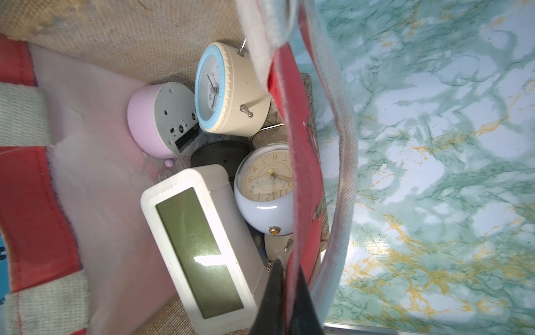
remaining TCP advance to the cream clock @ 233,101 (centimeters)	12
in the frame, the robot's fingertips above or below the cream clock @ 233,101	below
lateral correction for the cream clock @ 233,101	left
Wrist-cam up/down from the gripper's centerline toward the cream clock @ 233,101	up
